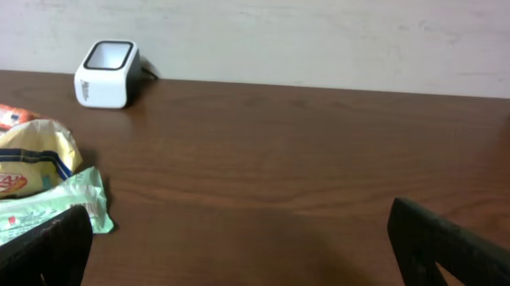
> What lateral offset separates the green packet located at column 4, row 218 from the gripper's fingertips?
8.0 inches left, roughly.
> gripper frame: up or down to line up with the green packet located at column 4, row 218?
Move the gripper down.
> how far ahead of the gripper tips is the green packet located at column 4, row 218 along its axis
4.9 inches from the fingertips.
